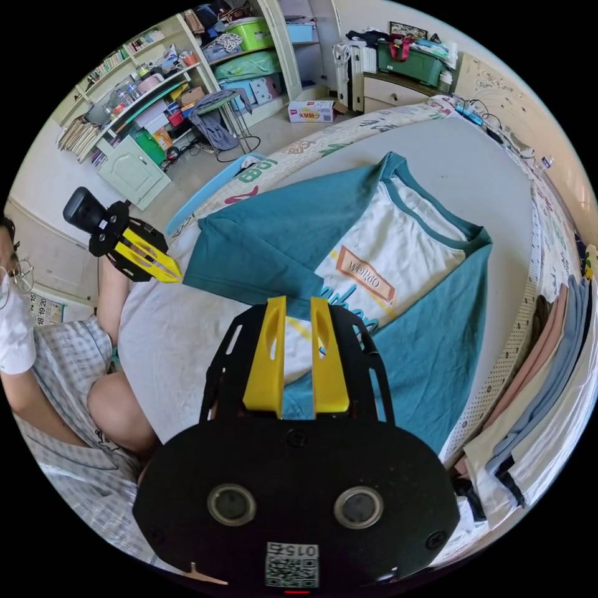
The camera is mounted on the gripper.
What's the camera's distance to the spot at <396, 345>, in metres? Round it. 0.22
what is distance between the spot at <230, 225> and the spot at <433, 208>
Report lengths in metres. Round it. 0.39
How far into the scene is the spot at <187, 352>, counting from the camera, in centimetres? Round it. 26
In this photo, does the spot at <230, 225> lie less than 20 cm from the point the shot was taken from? No
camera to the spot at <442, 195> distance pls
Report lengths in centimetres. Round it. 27
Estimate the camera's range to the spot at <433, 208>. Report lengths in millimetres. 249
